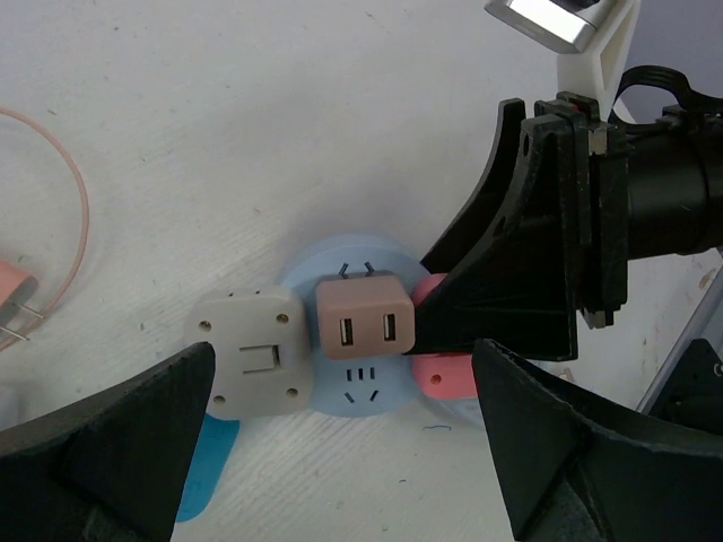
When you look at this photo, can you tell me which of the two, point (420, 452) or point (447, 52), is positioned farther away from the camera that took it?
point (447, 52)
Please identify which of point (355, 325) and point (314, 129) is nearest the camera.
point (355, 325)
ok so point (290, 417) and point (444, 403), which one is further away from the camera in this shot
point (444, 403)
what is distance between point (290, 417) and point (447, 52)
~34.8 cm
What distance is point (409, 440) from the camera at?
~30.5 cm
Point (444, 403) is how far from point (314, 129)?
~22.4 cm
